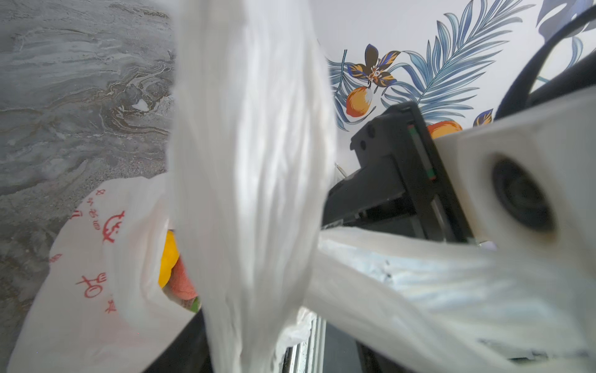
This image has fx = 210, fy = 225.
What depth does the camera see the point at (472, 82) at? No need to be exact.
Approximately 0.50 m
How far do you reckon the point at (448, 115) is from the point at (472, 82)? No need to be exact.
Approximately 0.08 m
how far away is the point at (69, 204) from the camera in this shot
No need to be exact.
Approximately 0.22 m
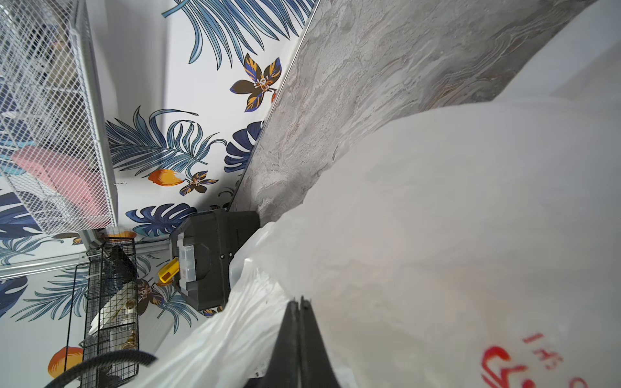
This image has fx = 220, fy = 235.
What depth does the camera see the point at (317, 12) at? No need to be exact.
Approximately 0.38 m
How far do you reckon the point at (179, 20) is from the point at (157, 36)? No need to be exact.
Approximately 0.04 m
how far away is the point at (179, 20) from the camera in this shot
No need to be exact.
Approximately 0.35 m
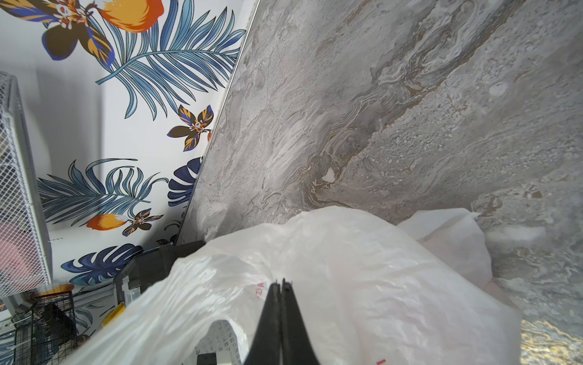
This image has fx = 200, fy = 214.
What depth does the camera see the point at (296, 36) at? No need to be exact.
Approximately 0.32 m
How far do you reckon the point at (299, 110) is from the point at (453, 127)? No need to be exact.
Approximately 0.19 m
how far away is the point at (40, 98) from the camera in this shot
No need to be exact.
Approximately 0.33 m
